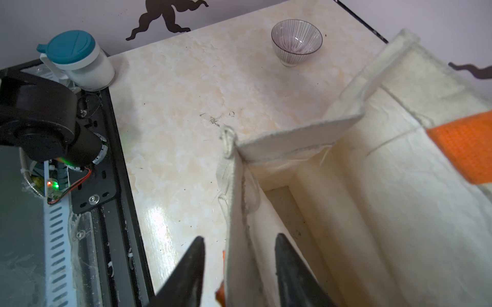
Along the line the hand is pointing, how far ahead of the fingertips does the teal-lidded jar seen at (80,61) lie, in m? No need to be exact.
0.30 m
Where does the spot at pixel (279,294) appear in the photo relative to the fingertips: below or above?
Below
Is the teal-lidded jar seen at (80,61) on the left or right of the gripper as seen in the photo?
Left
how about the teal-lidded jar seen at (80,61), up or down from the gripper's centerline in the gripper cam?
Up
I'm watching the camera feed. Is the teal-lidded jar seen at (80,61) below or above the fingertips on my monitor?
Above
